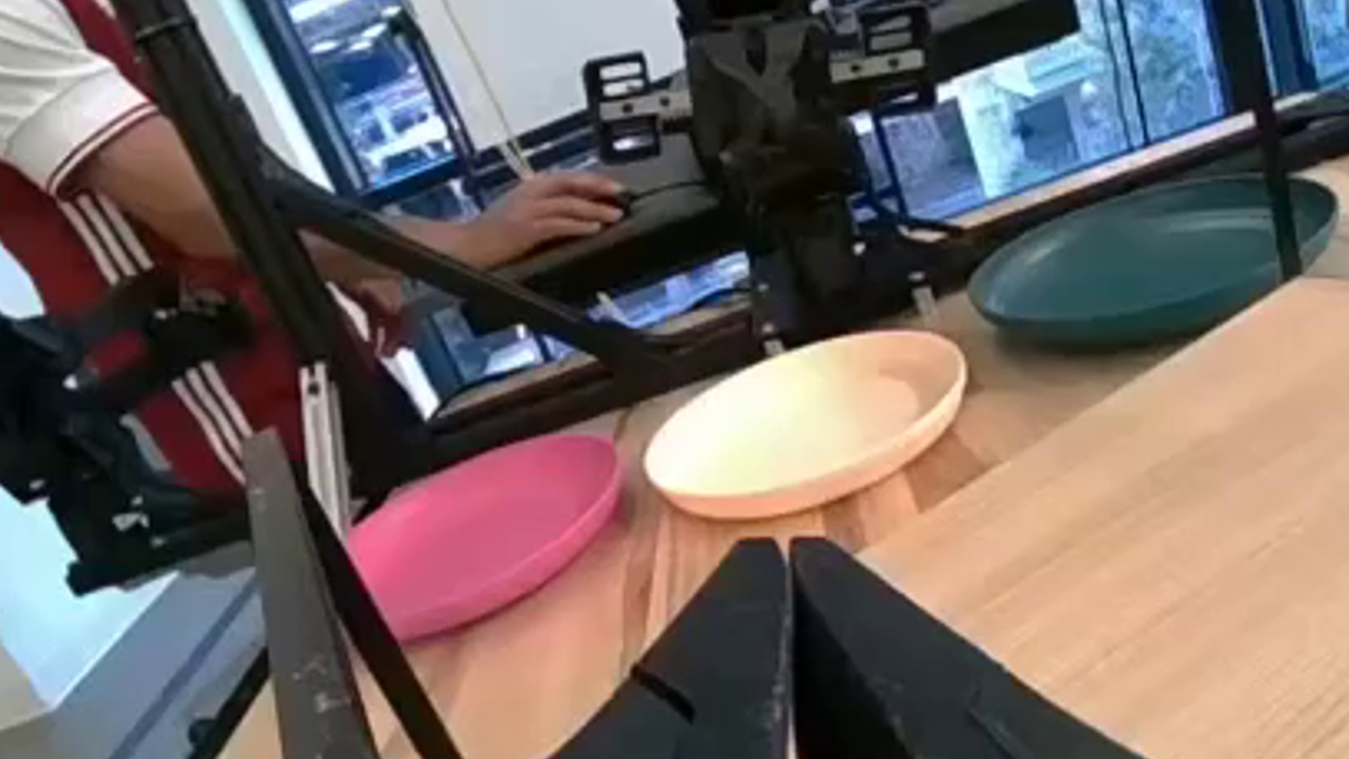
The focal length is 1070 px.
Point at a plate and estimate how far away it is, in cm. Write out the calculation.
Pixel: (810, 425)
Edge pixels: (649, 480), (967, 374)
Size in the image = sqrt((967 - 649)**2 + (480 - 374)**2) = 335 px
Actual size ~ 18.2 cm
Depth = focal length * actual size / size in the image = 1070 * 18.2 / 335 = 58.1 cm
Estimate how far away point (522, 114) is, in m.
3.372
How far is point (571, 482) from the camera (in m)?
0.656
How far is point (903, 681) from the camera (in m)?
0.072
